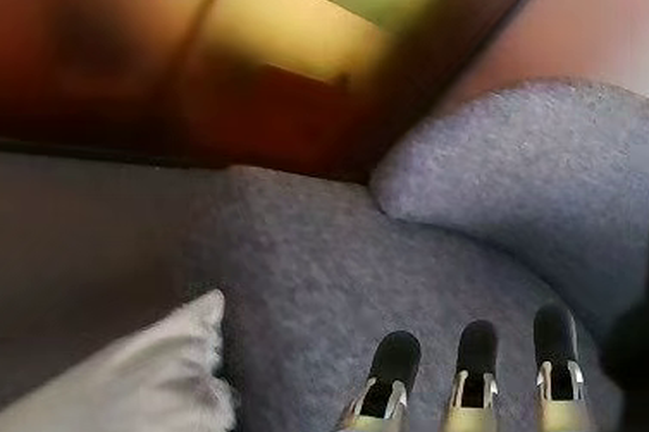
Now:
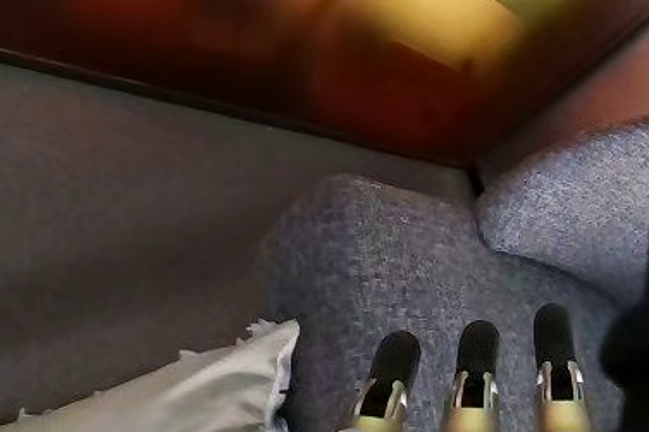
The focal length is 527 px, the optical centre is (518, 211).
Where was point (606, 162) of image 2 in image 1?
[473, 124]
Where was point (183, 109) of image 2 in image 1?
[58, 160]
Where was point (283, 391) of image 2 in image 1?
[218, 351]
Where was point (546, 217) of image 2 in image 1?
[433, 181]
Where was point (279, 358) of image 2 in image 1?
[209, 322]
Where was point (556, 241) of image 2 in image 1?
[447, 202]
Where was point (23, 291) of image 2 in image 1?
out of view
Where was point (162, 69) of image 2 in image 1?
[31, 123]
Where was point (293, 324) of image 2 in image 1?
[216, 291]
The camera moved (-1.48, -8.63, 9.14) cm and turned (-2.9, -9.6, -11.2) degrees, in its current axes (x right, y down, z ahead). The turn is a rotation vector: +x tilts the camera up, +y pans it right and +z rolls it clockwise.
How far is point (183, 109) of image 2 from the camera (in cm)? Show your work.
In image 1: (58, 160)
Lens distortion: small
Corrected for the turn = (58, 160) rotated by (2.9, 9.6, 11.2) degrees = (209, 69)
Parallax in y = 69 - 109 = -40 px
Pixels from centre = 69 - 211 = -142 px
Depth = (focal length * move down - pixels from centre * move ahead) / parallax = (527 * (-8.63) - (-142) * 9.14) / (-40) = (-4548.01 - (-1297.88)) / (-40) = -3250.13 / (-40) = 81.3 cm
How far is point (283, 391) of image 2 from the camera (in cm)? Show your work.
In image 1: (218, 351)
Lens distortion: small
Corrected for the turn = (218, 351) rotated by (2.9, 9.6, 11.2) degrees = (311, 266)
Parallax in y = 266 - 391 = -125 px
Pixels from centre = 266 - 211 = 55 px
Depth = (focal length * move down - pixels from centre * move ahead) / parallax = (527 * (-8.63) - 55 * 9.14) / (-125) = (-4548.01 - 502.7) / (-125) = -5050.71 / (-125) = 40.4 cm
